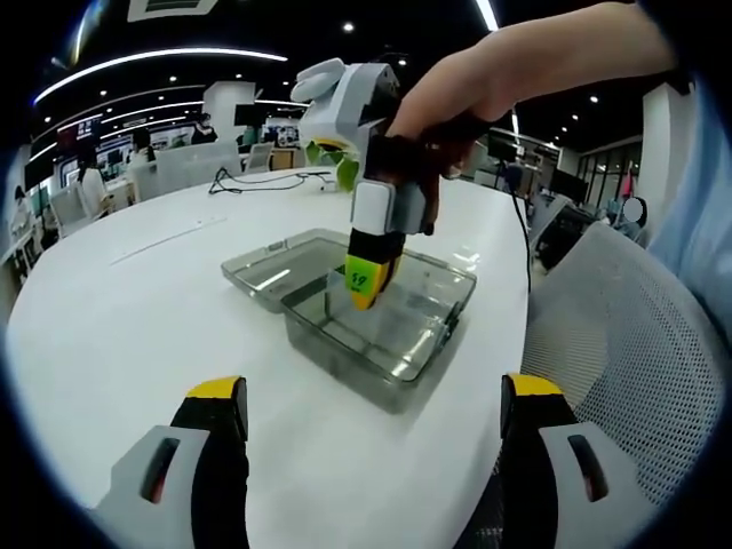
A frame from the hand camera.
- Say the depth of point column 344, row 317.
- 23.2cm
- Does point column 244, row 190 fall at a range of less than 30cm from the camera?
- no
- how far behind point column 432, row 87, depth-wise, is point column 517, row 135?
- 380.8cm
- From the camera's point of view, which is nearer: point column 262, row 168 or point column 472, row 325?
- point column 472, row 325
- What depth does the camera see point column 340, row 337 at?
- 20.8cm
